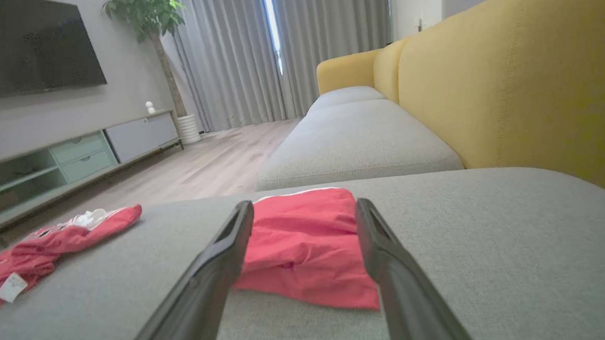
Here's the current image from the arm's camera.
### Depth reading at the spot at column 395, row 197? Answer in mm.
383 mm

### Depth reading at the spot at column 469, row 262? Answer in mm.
241 mm

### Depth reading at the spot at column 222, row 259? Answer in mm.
79 mm

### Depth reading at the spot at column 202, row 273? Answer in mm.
73 mm

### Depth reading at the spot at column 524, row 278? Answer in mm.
213 mm

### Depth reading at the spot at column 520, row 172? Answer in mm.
417 mm

